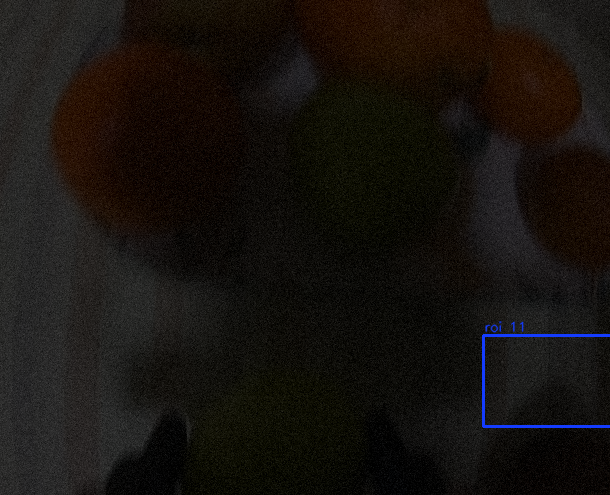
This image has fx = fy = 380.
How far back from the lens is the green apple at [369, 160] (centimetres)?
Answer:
9.9 centimeters
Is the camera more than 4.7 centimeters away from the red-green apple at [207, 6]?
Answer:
yes
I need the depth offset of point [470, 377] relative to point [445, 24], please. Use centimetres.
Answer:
3.9 centimeters
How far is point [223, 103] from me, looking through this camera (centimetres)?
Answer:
10.5 centimeters
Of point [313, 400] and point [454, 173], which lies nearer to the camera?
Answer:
point [313, 400]
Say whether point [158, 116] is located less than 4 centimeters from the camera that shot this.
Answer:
no
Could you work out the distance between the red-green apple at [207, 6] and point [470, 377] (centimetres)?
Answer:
16.7 centimeters
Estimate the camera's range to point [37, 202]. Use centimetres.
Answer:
13.7 centimeters
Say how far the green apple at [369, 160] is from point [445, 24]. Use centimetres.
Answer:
5.8 centimeters
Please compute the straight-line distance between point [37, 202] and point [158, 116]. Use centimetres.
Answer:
9.3 centimeters
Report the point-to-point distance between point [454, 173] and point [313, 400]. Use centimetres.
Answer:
8.0 centimeters
